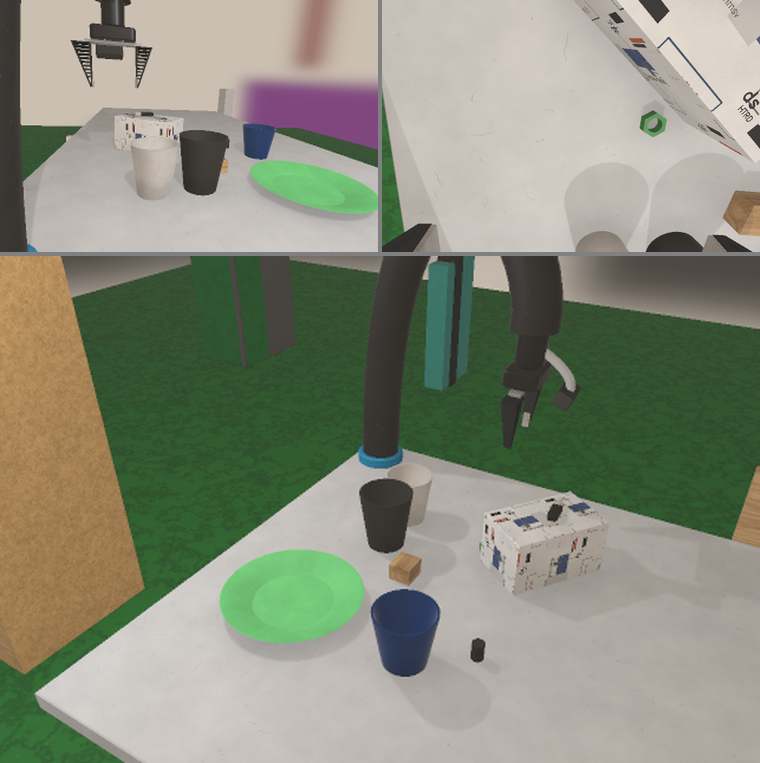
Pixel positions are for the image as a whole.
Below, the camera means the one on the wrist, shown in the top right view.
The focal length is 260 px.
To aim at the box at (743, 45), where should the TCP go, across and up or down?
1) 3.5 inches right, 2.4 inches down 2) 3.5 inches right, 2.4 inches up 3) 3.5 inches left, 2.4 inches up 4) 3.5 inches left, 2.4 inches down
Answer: 2) 3.5 inches right, 2.4 inches up
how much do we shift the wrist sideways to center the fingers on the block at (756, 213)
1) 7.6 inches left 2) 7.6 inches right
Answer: 2) 7.6 inches right
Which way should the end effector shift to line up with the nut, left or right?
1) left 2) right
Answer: 2) right
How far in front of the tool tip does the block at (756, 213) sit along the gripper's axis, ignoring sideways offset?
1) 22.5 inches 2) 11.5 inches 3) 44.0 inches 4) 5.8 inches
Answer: 4) 5.8 inches
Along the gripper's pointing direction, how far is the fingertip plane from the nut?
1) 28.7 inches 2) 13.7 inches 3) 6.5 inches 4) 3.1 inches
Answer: 3) 6.5 inches
